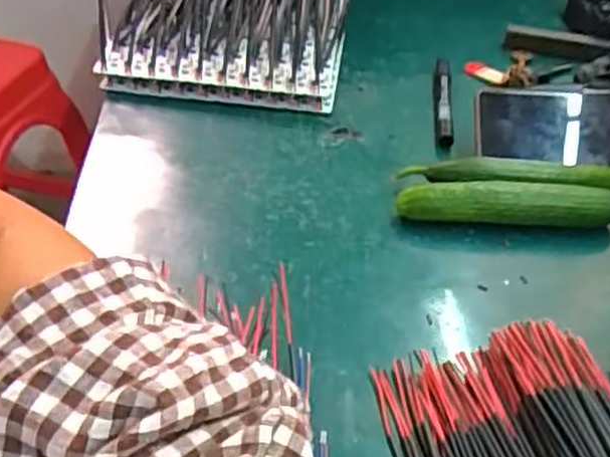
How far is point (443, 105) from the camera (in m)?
0.645
